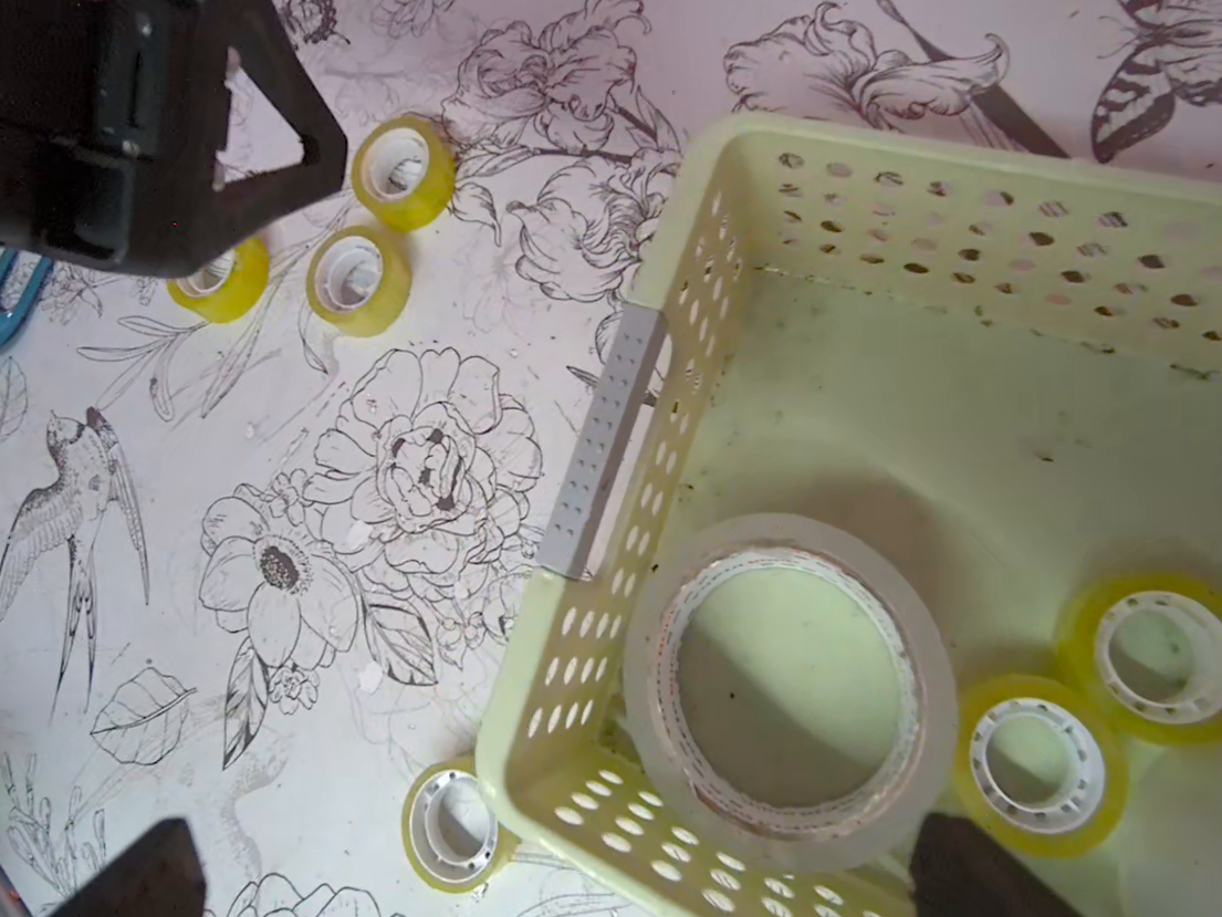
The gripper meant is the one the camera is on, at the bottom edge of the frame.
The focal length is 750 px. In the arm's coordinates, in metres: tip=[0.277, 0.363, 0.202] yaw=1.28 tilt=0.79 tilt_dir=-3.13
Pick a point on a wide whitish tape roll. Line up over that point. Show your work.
Wide whitish tape roll: at (796, 833)
Going straight down, the gripper lands at: (715, 746)
Offset right in the image ≈ 0.027 m
Offset up in the image ≈ -0.018 m
Image right, in the arm's axes = (cos(yaw), sin(yaw)) = (cos(1.28), sin(1.28)) = (0.287, 0.958)
Image up, in the arm's axes = (-sin(yaw), cos(yaw)) = (-0.958, 0.287)
Move = offset right × image right + offset up × image up = 0.027 × (0.287, 0.958) + (-0.018) × (-0.958, 0.287) = (0.025, 0.021) m
Target = tip + move = (0.277, 0.363) + (0.025, 0.021) = (0.302, 0.384) m
Length of the move = √(0.025² + 0.021²) = 0.033 m
Already lined up (within 0.02 m)? 0.033 ≥ 0.02, so no
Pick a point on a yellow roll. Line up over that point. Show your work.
Yellow roll: at (406, 160)
Going straight down, the gripper lands at: (715, 746)
Offset right in the image ≈ -0.139 m
Offset up in the image ≈ 0.251 m
Image right, in the arm's axes = (cos(yaw), sin(yaw)) = (cos(1.28), sin(1.28)) = (0.287, 0.958)
Image up, in the arm's axes = (-sin(yaw), cos(yaw)) = (-0.958, 0.287)
Move = offset right × image right + offset up × image up = -0.139 × (0.287, 0.958) + 0.251 × (-0.958, 0.287) = (-0.280, -0.061) m
Target = tip + move = (0.277, 0.363) + (-0.280, -0.061) = (-0.003, 0.302) m
Length of the move = √((-0.280)² + (-0.061)²) = 0.287 m
Already lined up (within 0.02 m)? 0.287 ≥ 0.02, so no
